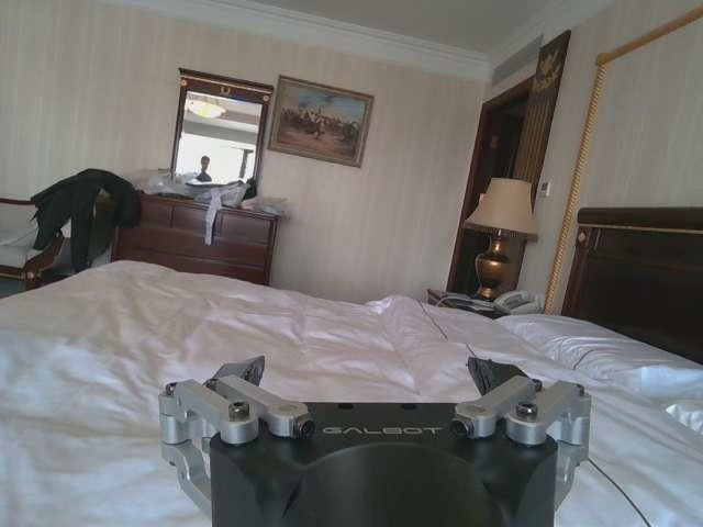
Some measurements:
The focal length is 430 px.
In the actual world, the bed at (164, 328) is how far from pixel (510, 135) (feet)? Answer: 11.3 feet
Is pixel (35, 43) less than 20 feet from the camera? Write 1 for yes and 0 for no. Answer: 1
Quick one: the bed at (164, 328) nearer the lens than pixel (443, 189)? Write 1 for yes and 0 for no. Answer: 1
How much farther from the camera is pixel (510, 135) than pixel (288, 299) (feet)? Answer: 6.6 feet
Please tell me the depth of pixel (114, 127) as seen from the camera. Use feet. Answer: 11.4 feet
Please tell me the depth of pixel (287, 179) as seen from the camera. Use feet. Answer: 12.1 feet
